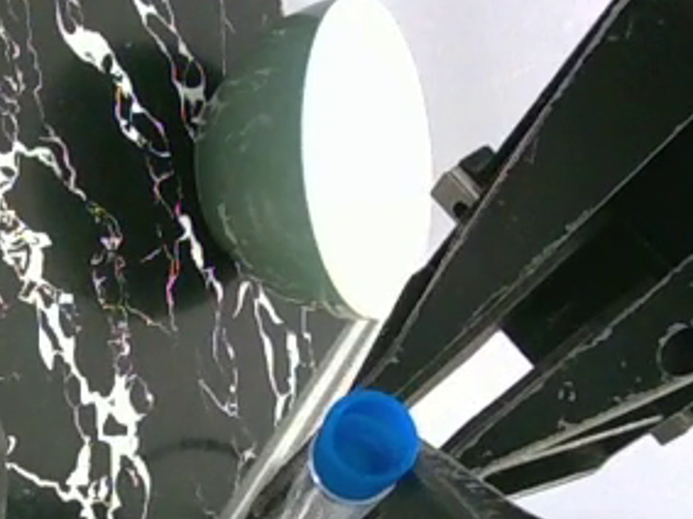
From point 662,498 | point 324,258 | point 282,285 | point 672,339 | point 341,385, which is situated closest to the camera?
point 672,339

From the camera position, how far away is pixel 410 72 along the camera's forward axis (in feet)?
1.648

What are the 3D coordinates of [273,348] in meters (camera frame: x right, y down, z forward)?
(-0.041, 0.050, 0.526)

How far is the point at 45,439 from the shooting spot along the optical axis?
354 mm

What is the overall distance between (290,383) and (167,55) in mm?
200

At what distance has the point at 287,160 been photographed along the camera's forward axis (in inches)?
16.34

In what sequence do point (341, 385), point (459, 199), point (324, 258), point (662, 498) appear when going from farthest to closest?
point (662, 498) > point (341, 385) > point (324, 258) > point (459, 199)

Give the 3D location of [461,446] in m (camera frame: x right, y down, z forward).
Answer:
(0.020, 0.034, 0.175)

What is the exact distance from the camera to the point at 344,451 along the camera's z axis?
0.413 feet

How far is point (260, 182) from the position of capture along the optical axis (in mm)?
427

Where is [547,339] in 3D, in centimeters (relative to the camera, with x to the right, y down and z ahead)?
(4.3, 1.8, 21.5)

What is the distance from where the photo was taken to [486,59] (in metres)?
0.611

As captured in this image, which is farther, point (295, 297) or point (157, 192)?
point (295, 297)

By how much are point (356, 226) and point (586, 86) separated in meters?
0.300

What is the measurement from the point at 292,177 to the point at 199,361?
106 millimetres

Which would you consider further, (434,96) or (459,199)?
(434,96)

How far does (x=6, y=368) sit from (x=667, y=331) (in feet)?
0.812

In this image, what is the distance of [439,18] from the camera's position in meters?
0.605

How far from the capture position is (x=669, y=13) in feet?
0.515

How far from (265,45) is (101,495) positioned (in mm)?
215

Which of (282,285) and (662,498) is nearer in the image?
(282,285)

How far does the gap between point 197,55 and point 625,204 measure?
31.5 cm

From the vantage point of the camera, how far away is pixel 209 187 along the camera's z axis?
453mm
